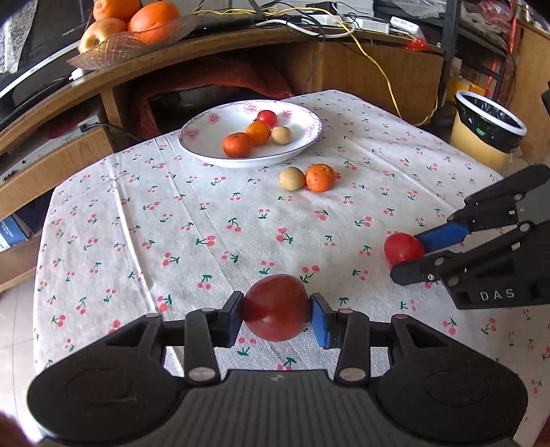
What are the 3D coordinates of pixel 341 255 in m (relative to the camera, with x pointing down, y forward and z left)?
(0.014, 0.206, -0.054)

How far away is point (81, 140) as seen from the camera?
0.279 m

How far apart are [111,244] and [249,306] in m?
0.168

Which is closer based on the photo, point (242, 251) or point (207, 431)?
point (207, 431)

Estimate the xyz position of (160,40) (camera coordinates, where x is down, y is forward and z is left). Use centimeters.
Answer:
(-29.4, 26.3, 17.1)

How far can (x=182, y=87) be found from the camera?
391mm

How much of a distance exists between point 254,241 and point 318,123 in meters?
0.185

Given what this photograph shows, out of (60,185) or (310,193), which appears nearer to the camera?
(310,193)

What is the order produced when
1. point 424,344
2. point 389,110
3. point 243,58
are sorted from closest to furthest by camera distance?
1. point 424,344
2. point 243,58
3. point 389,110

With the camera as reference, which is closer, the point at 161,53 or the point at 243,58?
the point at 161,53

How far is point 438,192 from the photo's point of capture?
0.836 feet

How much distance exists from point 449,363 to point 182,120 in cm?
52.4

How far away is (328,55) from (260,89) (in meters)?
0.161

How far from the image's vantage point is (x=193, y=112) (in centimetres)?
45.5

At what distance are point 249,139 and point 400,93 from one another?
50.2 cm

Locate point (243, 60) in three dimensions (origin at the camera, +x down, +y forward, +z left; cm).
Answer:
(-40.9, 47.7, 7.2)

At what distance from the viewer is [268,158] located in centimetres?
24.5

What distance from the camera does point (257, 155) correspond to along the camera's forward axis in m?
0.298

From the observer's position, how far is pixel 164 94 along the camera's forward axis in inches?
15.26

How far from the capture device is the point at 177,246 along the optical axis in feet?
0.702

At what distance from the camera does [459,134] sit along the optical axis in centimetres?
57.1

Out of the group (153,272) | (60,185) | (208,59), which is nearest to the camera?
(153,272)

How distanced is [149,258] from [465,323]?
0.271 metres
